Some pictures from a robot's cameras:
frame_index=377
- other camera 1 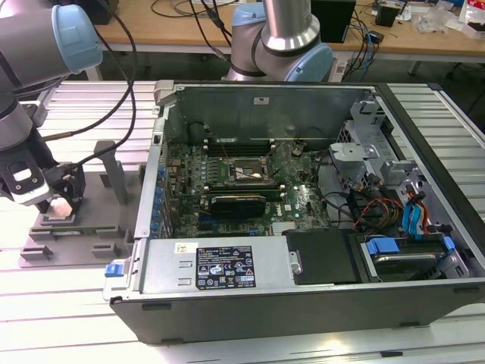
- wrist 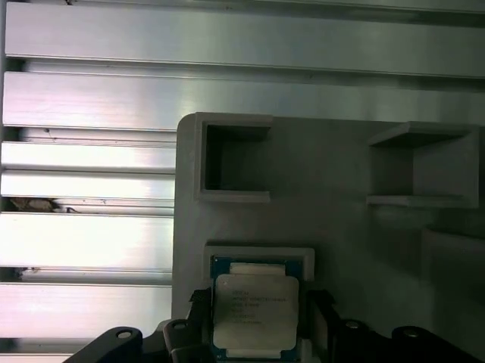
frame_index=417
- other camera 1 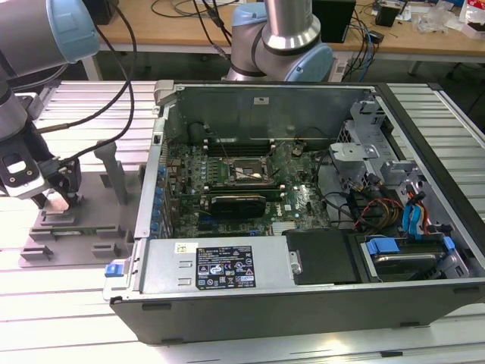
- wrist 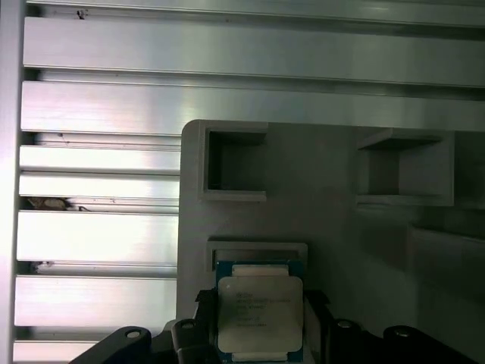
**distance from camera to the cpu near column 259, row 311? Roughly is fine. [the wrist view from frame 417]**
The distance from the camera to the cpu near column 259, row 311 is 14 cm.

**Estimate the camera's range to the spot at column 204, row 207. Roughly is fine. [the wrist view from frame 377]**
Relative to the camera, the spot at column 204, row 207 sits at a depth of 17 cm.

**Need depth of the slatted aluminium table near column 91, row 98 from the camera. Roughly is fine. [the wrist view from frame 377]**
The camera is separated from the slatted aluminium table near column 91, row 98 by 17 cm.

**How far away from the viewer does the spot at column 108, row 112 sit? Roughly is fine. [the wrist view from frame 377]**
The distance from the camera to the spot at column 108, row 112 is 17 cm.

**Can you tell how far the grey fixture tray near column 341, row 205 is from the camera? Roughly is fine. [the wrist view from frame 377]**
The grey fixture tray near column 341, row 205 lies at roughly 17 cm from the camera.

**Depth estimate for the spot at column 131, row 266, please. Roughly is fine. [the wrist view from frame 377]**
The spot at column 131, row 266 lies at roughly 17 cm from the camera.

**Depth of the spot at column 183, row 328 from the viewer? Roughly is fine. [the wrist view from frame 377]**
The distance between the lens and the spot at column 183, row 328 is 10 cm.

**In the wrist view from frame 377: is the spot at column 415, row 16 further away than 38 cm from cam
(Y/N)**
N.

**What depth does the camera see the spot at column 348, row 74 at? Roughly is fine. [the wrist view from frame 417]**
The camera is separated from the spot at column 348, row 74 by 19 cm.

